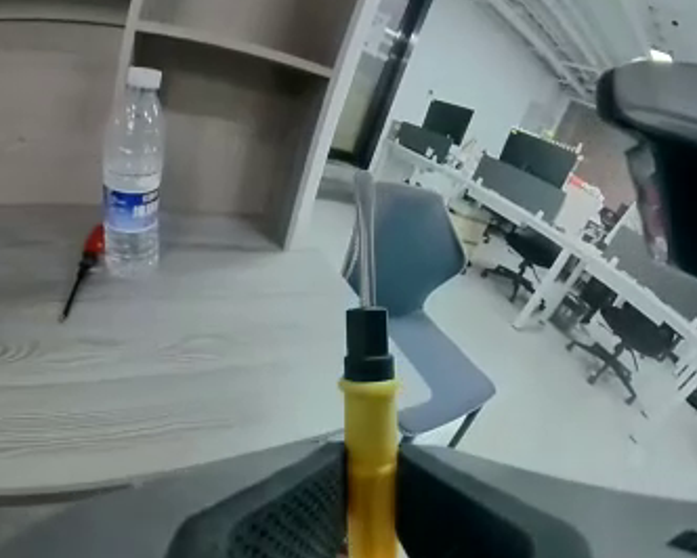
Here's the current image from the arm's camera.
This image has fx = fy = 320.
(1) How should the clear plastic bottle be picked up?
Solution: Gently around its middle, without squeezing hard.
(2) What depth would a depth sensor at the camera report for the spot at pixel (311, 13)? Report lengths in metres. Leave out the unit.
Solution: 0.41
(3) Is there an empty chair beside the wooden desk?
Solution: Yes, there is.
(4) What's the camera depth reading for the spot at pixel (471, 49)? Report lengths in metres. Leave out the unit.
Solution: 3.01
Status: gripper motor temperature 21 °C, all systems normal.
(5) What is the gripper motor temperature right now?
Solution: The gripper motor temperature is 21 °C.
(6) Range to the spot at pixel (353, 391)? Report lengths in metres. Leave out the unit.
Solution: 0.11
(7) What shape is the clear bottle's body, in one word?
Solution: Cylindrical
